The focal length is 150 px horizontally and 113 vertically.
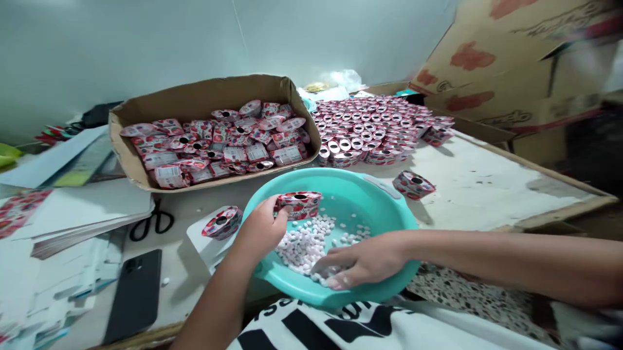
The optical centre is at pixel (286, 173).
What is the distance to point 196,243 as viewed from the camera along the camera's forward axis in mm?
352

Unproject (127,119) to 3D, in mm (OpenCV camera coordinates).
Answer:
(-455, -207, 440)

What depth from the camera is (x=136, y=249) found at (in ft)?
1.268

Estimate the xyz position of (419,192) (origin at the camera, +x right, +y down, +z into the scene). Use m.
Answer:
(0.332, 0.063, 0.379)

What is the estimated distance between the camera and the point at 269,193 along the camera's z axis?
1.214 feet

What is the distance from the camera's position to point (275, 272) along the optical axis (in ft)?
0.792

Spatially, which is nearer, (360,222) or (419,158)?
(360,222)

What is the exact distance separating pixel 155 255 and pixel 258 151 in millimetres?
437

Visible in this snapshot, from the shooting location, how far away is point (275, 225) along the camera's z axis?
243 millimetres

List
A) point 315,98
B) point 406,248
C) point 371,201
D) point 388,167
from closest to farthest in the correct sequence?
point 406,248 < point 371,201 < point 388,167 < point 315,98

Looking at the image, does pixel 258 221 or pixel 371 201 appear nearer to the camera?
pixel 258 221

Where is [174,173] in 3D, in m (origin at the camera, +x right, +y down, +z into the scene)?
(-0.312, -0.002, 0.430)

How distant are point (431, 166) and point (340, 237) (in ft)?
1.413

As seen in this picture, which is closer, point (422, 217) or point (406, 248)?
point (406, 248)

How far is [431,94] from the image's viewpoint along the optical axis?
2.716ft

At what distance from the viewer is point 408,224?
0.870 ft

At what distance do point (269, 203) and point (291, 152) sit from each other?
247mm

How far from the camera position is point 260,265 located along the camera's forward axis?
24.2 centimetres

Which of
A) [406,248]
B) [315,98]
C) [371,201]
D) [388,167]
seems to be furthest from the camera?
[315,98]

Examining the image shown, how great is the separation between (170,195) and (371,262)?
0.580 meters

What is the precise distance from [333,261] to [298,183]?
223 mm

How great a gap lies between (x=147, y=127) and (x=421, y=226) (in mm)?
775

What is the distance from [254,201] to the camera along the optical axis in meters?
0.337
